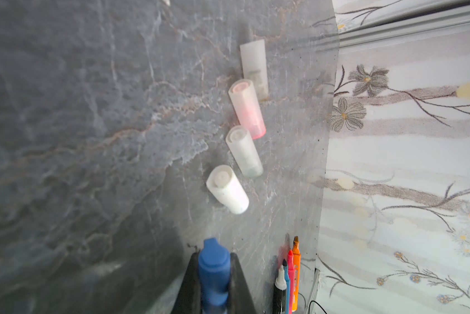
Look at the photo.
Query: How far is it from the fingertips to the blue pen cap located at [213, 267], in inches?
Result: approximately 1.0 inches
